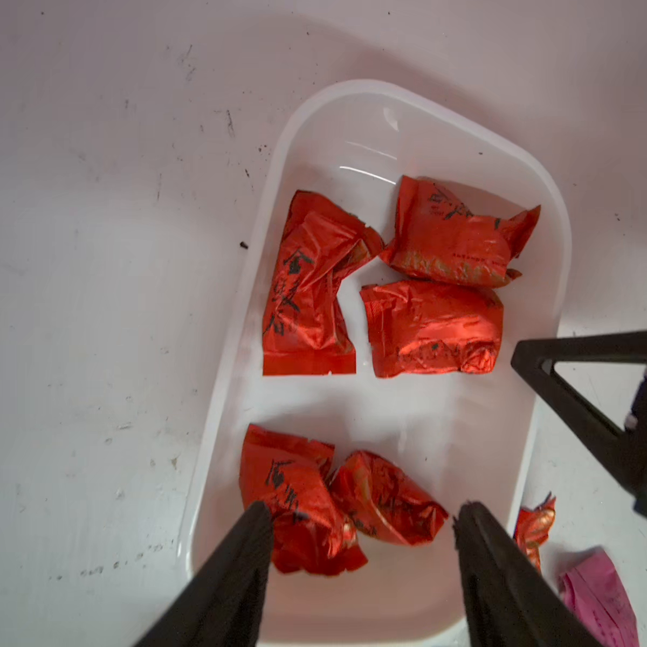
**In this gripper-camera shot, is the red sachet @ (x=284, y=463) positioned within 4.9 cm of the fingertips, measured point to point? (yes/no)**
no

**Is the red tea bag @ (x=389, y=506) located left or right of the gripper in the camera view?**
right

